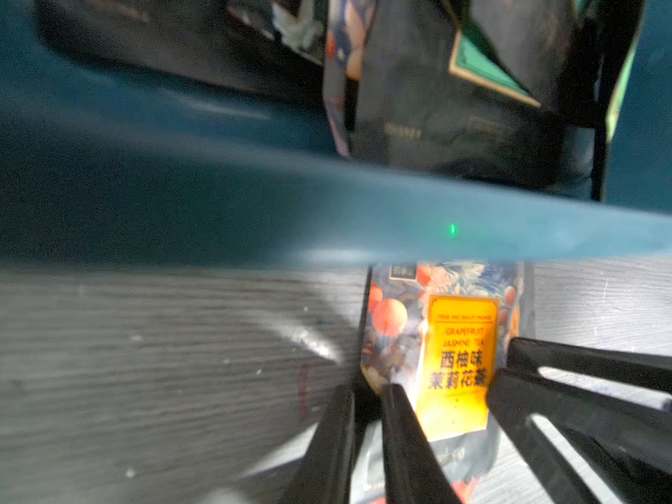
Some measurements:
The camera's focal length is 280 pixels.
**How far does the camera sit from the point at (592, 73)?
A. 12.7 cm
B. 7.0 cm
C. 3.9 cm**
B

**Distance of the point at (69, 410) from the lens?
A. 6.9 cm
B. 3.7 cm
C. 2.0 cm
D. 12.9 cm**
A

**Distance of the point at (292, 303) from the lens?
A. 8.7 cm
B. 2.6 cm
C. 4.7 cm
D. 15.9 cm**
A

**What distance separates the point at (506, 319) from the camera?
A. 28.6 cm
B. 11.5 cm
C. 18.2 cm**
B

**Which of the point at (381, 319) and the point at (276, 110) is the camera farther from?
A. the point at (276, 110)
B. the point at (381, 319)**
B

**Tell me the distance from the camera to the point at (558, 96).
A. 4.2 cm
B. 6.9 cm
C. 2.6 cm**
B

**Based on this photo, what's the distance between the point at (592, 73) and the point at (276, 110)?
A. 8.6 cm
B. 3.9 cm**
A

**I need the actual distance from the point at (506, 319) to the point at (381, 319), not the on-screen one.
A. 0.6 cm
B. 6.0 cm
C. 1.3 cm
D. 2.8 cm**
B

